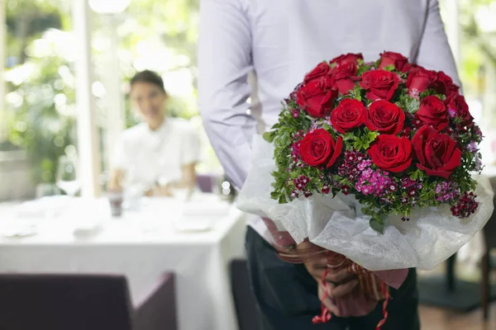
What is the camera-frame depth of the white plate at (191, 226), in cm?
273.2
